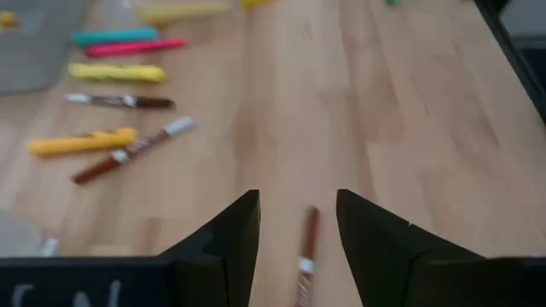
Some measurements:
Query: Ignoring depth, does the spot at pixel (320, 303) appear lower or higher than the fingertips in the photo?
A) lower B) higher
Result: A
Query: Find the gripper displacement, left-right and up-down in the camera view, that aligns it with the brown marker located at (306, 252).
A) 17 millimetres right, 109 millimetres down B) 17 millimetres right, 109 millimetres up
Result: A
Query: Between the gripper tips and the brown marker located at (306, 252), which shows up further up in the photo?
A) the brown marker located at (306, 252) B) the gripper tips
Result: B
